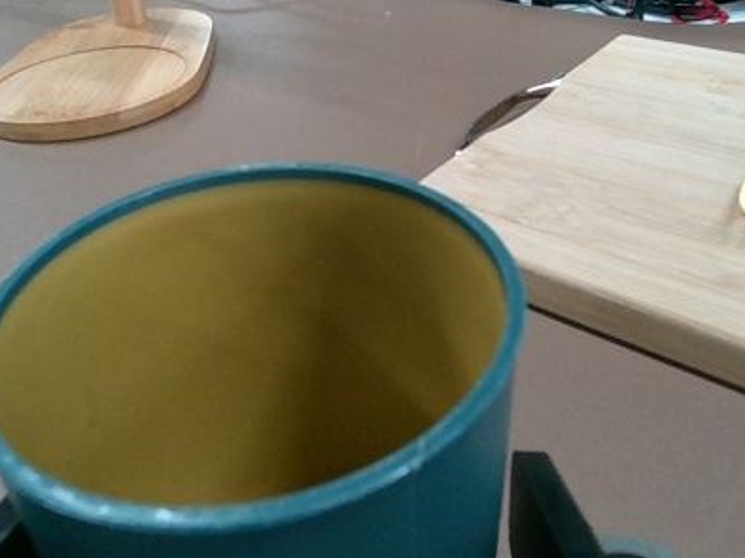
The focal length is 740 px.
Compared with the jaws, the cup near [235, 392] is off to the left.
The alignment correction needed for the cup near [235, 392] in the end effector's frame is 15 mm to the left and 22 mm up.
